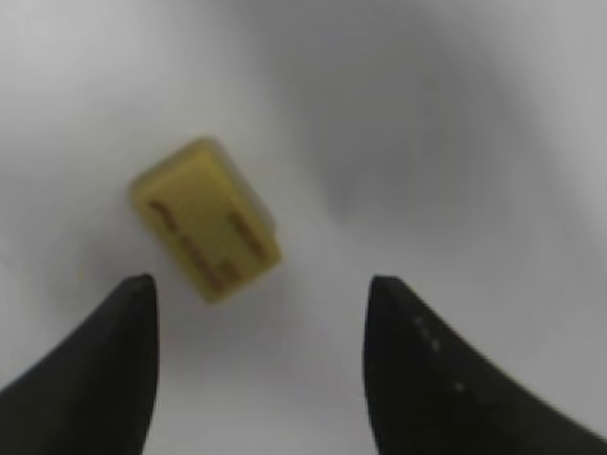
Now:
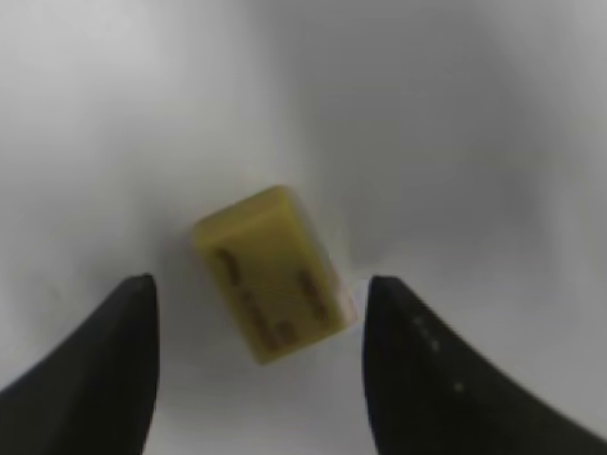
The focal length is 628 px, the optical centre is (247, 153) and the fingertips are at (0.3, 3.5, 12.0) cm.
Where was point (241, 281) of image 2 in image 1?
[177, 227]
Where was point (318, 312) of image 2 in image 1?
[253, 248]
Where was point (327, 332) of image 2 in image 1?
[264, 267]
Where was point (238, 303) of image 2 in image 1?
[178, 248]
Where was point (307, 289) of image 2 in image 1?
[240, 228]
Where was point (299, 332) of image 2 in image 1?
[239, 270]
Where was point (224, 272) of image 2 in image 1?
[160, 221]
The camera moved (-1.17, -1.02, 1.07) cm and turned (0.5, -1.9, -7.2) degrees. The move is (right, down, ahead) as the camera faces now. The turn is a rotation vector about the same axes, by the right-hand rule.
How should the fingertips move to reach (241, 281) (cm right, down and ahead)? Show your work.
In image 1: (177, 227)
Lens distortion: small
Without the rotation = (177, 227) rotated by (-0.5, 1.9, 7.2) degrees = (189, 224)
Shift in y = 224 - 281 = -57 px
Pixels from centre = 224 - 153 = 71 px
Depth = (focal length × move down - pixels from centre × move ahead) / shift = (628 × (-1.02) - 71 × 1.07) / (-57) = (-640.56 - 75.97) / (-57) = -716.53 / (-57) = 12.6 cm
Right of the camera = (x - centre x) × depth / focal length = (241 - 247) × 12.6 / 628 = -0.1 cm
Down from the camera = (y - centre y) × depth / focal length = (281 - 153) × 12.6 / 628 = 2.6 cm
Offset = (right, down, depth) - fingertips = (-0.1, 2.6, 12.6) - (0.3, 3.5, 12.0) = (-0.4, -0.9, 0.6) cm
Between the fingers? maybe
